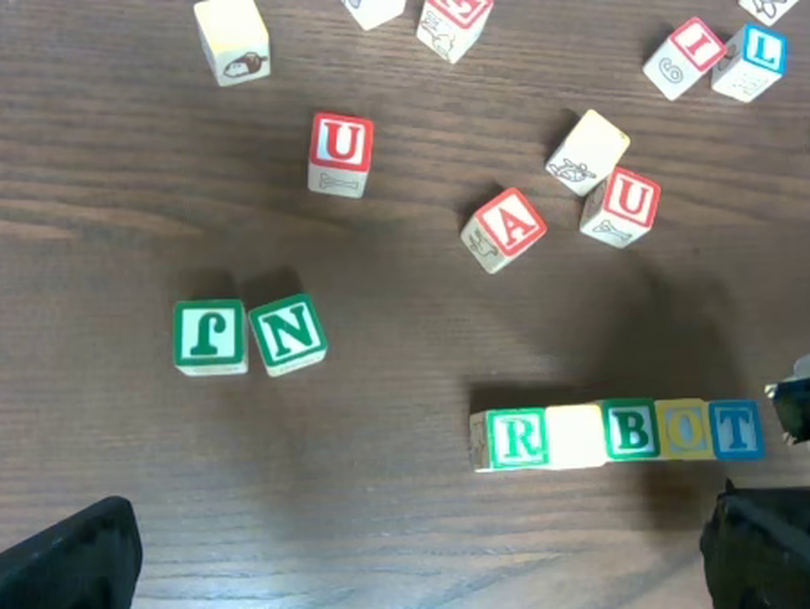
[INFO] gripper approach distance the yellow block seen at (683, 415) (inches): 6.9
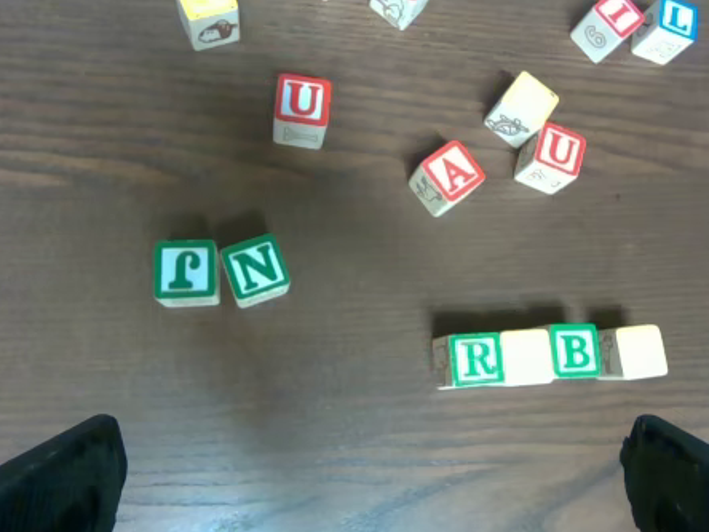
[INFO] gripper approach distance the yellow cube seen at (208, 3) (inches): 10.2
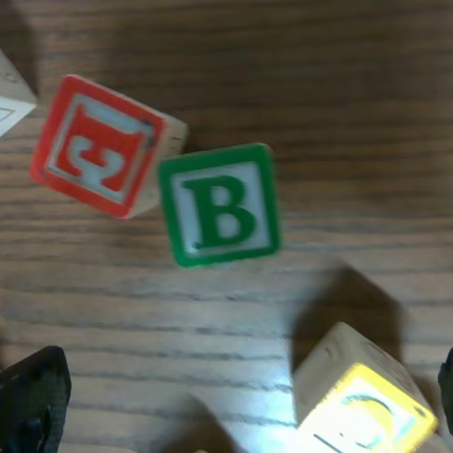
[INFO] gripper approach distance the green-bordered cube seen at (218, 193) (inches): 1.2
